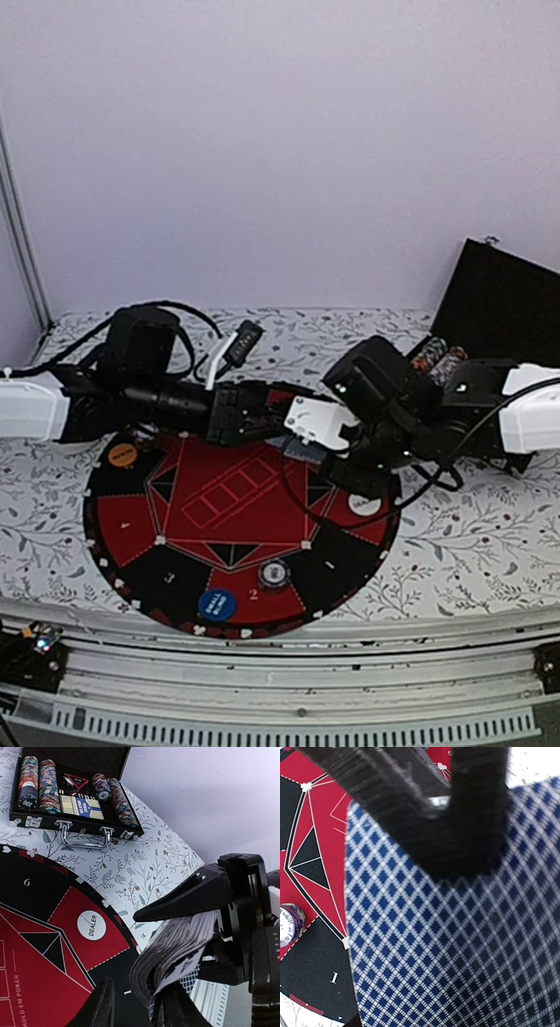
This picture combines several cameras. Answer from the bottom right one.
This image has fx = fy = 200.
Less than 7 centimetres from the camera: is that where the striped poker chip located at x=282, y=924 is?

Nope.

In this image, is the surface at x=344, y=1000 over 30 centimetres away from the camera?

Nope.

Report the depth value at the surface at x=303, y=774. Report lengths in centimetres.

21.2 centimetres.

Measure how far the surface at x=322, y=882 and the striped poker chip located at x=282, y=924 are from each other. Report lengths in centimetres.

6.7 centimetres.

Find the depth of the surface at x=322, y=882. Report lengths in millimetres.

206 millimetres.

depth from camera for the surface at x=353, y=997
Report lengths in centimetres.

19.7 centimetres.

